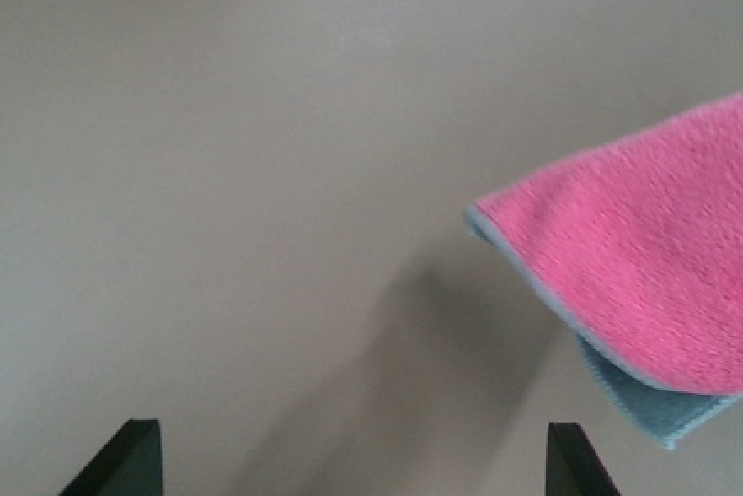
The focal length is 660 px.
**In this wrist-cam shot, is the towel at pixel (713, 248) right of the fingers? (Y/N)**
Y.

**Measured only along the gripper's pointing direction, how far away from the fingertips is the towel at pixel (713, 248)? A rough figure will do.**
About 6 inches.

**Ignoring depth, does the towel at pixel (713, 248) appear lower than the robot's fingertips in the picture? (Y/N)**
N.

